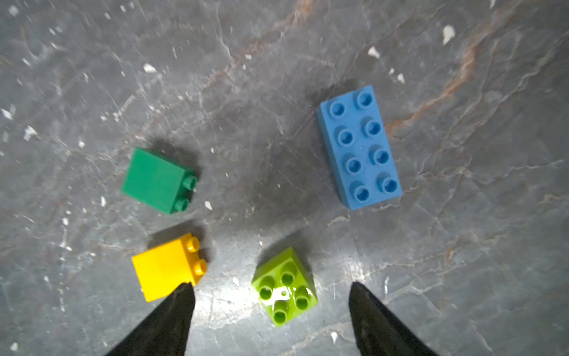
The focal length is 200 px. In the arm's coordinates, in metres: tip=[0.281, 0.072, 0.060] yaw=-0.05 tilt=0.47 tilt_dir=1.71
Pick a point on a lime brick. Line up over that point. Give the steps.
Lime brick: pixel (285, 288)
Where the gripper would land: (280, 263)
Gap right in the picture ≈ 0.004 m
Gap up in the picture ≈ -0.014 m
Picture right, in the arm's axes = (cos(yaw), sin(yaw)) = (cos(-0.05), sin(-0.05)) = (0.999, -0.050)
Picture up, in the arm's axes = (-sin(yaw), cos(yaw)) = (0.050, 0.999)
Move = gap right × picture right + gap up × picture up = 0.004 × (0.999, -0.050) + (-0.014) × (0.050, 0.999) = (0.003, -0.014) m
Goal = tip + move = (0.281, 0.072) + (0.003, -0.014) = (0.284, 0.058) m
Distance to move = √(0.003² + (-0.014)²) = 0.014 m
Lined up to begin with (within 0.02 m)? 0.014 < 0.02, so yes
